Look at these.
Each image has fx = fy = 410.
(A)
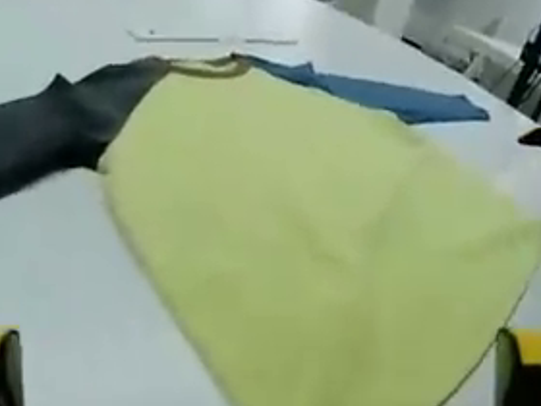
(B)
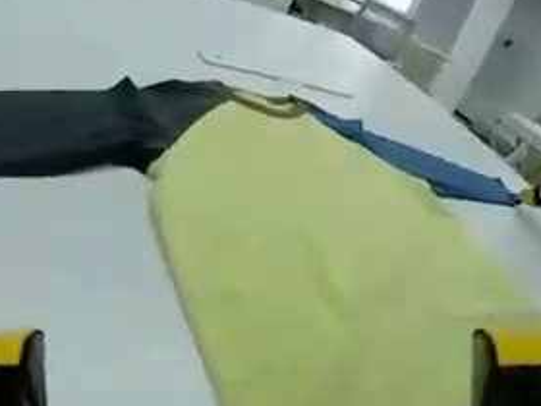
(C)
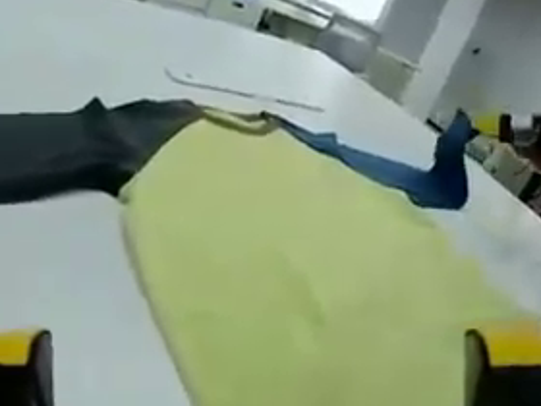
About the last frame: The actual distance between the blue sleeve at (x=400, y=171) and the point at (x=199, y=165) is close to 35.7 centimeters.
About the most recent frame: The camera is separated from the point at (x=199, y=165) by 37.2 centimeters.
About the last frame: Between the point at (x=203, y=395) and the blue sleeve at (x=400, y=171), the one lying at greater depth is the blue sleeve at (x=400, y=171).
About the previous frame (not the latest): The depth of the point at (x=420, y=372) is 25.6 centimeters.
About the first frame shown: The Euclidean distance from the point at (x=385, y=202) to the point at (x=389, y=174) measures 4.8 centimeters.
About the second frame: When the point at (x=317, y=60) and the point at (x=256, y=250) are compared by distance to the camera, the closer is the point at (x=256, y=250).
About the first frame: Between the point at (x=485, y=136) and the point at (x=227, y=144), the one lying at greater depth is the point at (x=485, y=136).
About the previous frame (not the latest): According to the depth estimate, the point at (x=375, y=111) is 71.1 centimeters from the camera.
